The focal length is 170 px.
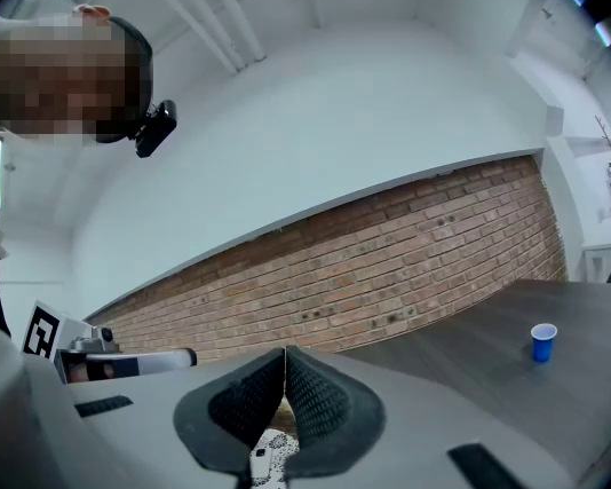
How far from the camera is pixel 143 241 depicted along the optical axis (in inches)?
38.65

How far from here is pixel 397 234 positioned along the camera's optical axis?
0.83 meters

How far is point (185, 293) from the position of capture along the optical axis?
3.296 feet

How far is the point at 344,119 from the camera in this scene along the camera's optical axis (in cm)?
82.3

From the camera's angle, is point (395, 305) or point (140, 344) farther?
point (140, 344)

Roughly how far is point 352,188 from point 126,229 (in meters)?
1.78

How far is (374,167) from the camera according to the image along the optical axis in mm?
761

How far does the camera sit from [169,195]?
38.18 inches

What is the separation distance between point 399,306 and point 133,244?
1.89 m

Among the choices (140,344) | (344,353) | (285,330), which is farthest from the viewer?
(140,344)

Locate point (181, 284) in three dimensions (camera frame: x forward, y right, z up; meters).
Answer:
(1.021, -0.877, -0.273)

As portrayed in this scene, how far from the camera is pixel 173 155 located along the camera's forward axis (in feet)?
3.37

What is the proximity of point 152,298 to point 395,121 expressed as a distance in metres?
2.06

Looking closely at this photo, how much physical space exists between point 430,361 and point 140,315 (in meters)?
2.06

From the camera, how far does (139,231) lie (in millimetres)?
1005

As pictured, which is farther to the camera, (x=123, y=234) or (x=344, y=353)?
(x=123, y=234)

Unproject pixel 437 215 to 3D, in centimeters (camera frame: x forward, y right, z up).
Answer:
(81.0, 69.0, 15.9)

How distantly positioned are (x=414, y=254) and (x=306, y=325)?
0.66 meters

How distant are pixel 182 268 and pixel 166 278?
0.32 m

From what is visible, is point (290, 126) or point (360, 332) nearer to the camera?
point (360, 332)

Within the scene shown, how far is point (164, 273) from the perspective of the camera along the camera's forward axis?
904 millimetres

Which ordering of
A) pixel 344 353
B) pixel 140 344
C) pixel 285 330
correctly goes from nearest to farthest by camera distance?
pixel 344 353, pixel 285 330, pixel 140 344

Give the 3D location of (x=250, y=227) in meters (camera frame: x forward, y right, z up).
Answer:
(0.822, -0.270, 0.087)
